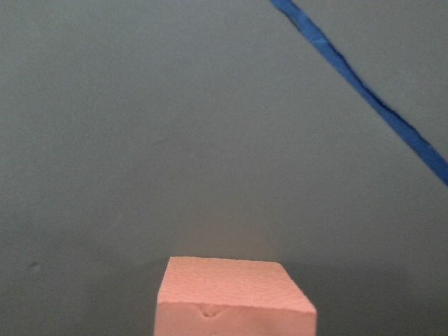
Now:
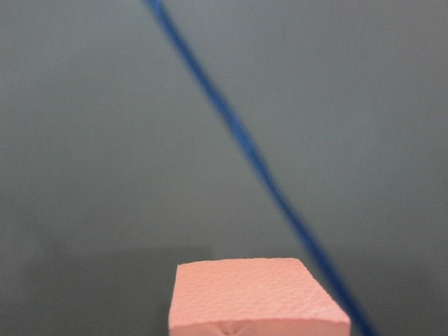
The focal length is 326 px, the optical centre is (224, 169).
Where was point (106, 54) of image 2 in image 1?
out of view
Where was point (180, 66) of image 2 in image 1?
out of view
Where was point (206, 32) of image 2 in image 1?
out of view
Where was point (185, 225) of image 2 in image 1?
[265, 150]
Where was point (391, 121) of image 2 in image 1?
out of view
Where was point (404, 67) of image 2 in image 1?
out of view
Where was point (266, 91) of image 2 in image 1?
out of view
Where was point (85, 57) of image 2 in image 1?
out of view
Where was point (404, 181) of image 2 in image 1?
out of view
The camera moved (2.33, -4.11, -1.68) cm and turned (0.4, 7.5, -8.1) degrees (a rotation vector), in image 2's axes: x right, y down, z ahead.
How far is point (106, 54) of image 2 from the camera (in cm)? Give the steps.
Match in image 1: out of view, so can't triangulate
Depth by eye ~ 18.6 cm
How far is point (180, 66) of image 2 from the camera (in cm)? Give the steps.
Match in image 1: out of view, so can't triangulate
Depth by eye ~ 19.4 cm
